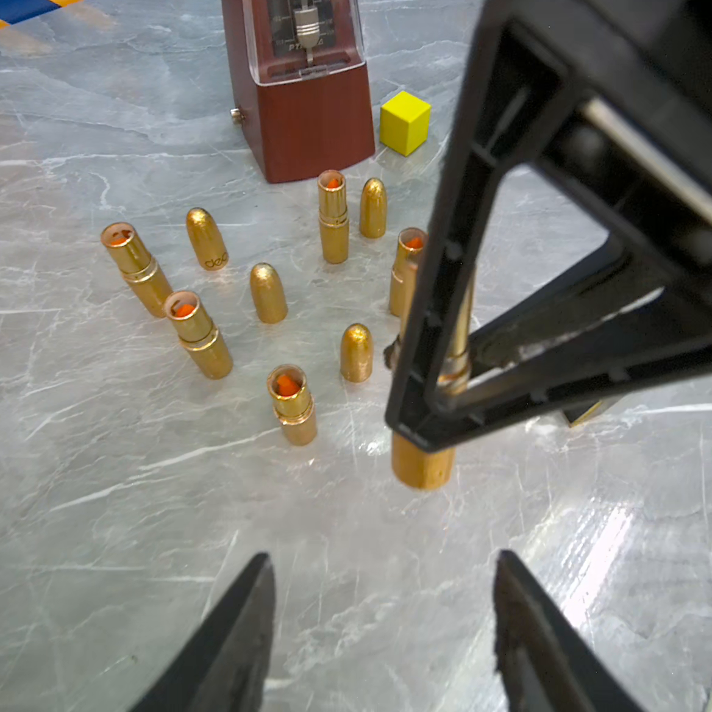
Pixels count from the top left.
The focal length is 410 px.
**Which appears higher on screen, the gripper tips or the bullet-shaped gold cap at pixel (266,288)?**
the bullet-shaped gold cap at pixel (266,288)

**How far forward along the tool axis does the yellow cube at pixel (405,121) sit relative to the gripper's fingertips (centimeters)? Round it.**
29 cm

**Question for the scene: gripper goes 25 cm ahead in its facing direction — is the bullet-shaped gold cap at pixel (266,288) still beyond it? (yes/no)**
no

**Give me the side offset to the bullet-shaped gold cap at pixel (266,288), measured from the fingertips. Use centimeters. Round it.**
left by 7 cm

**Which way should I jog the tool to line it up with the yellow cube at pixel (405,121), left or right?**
right

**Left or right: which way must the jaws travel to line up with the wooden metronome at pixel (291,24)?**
left

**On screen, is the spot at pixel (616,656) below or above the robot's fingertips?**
below

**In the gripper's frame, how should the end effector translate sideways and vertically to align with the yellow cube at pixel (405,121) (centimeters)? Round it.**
right by 1 cm, up by 9 cm

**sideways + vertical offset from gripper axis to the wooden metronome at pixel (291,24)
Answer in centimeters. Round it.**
left by 6 cm, up by 14 cm

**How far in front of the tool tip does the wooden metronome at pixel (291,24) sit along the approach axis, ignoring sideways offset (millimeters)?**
252 mm

